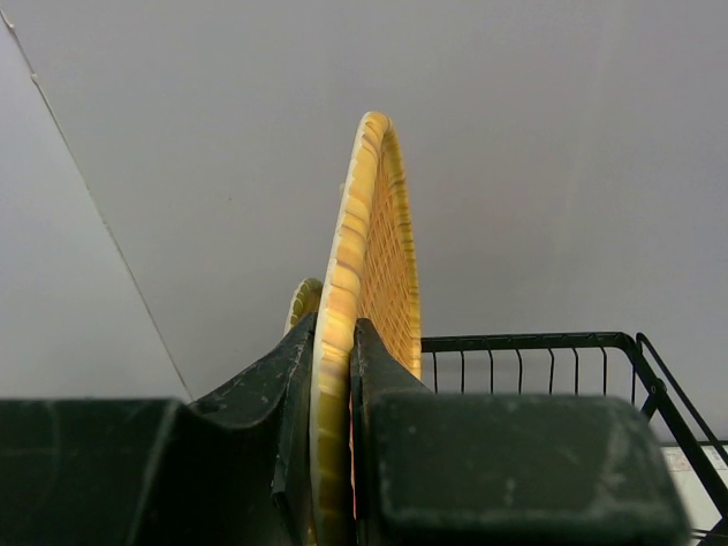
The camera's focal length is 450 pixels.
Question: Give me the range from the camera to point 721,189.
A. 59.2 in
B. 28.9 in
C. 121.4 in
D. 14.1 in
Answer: D

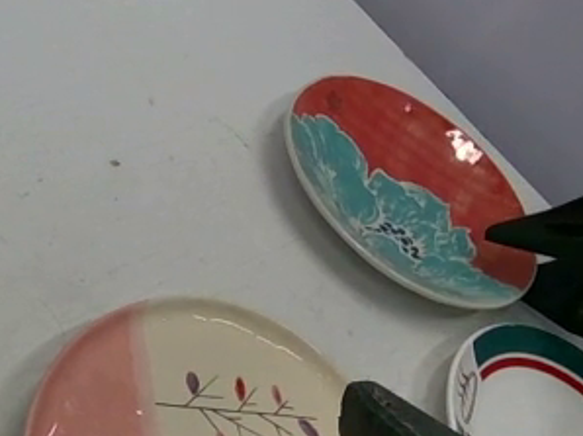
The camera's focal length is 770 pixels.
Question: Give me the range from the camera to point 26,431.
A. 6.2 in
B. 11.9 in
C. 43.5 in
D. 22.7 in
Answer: B

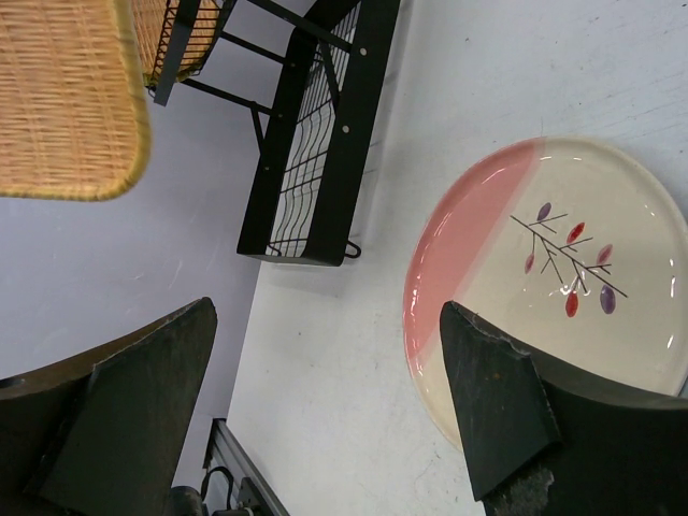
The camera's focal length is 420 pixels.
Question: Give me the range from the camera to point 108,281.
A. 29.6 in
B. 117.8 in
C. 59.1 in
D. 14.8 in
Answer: A

